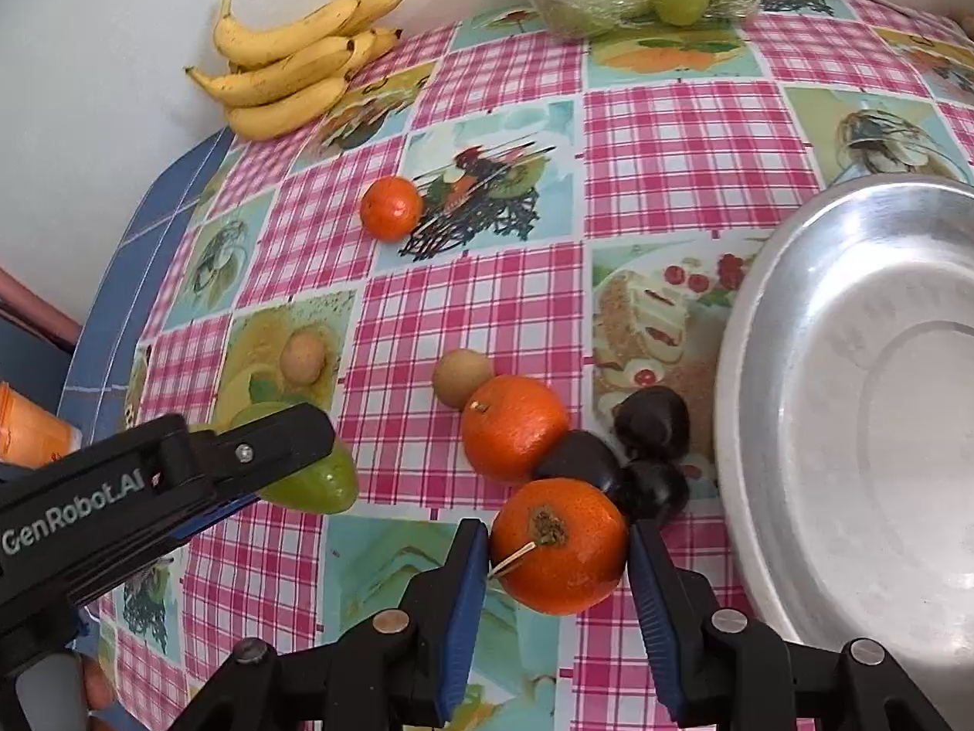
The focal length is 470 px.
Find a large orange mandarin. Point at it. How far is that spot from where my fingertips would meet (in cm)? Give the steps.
Where the fingertips would meet: pixel (557, 542), depth ≈ 12.9 cm
Large orange mandarin: pixel (575, 527), depth ≈ 11.3 cm
Ahead = object depth − fingertip depth = 11.3 − 12.9 = -1.6 cm
Right of the fingertips ≈ 0.4 cm
Down from the fingertips ≈ -0.8 cm
Distance = √(ahead² + right² + down²) = √((-1.6)² + 0.4² + (-0.8)²) = 1.8 cm
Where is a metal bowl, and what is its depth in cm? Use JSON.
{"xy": [934, 464], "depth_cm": 14.4}
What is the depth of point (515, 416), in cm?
16.0
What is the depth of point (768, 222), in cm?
19.4
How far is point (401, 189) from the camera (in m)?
0.227
